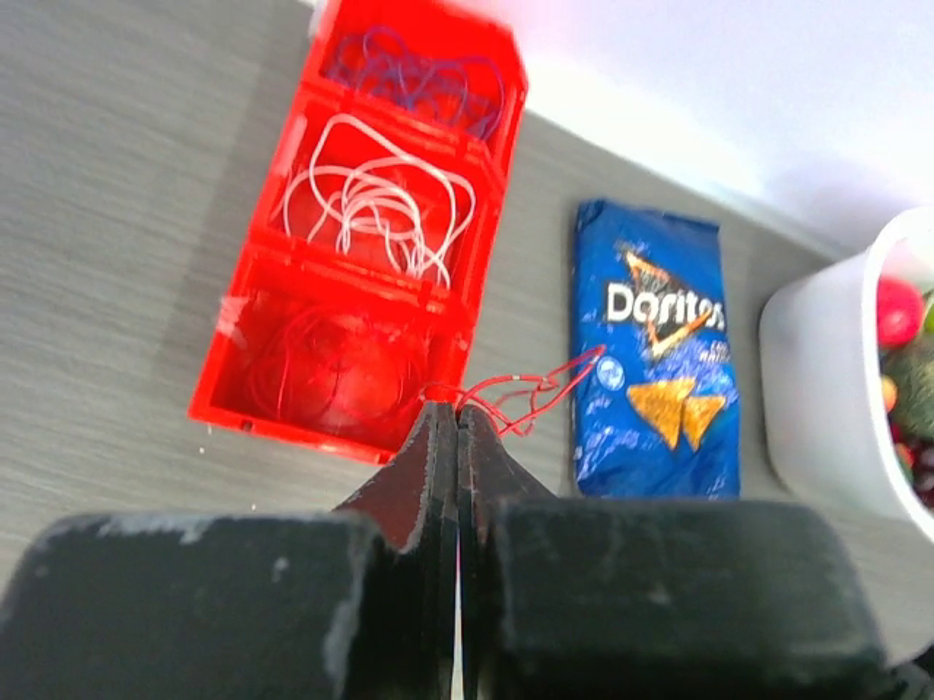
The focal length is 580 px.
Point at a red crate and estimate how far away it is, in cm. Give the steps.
Location: (371, 349)
Edge pixels: (218, 330), (436, 389)
Apparent size = √((436 - 218)² + (389 - 330)²) = 226 px
Real size ≈ 16.6 cm
Distance = focal length · real size / apparent size = 580 · 16.6 / 226 = 42.6 cm
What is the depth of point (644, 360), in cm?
52.6
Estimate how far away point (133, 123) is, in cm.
43.0
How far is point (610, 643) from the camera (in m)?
0.030
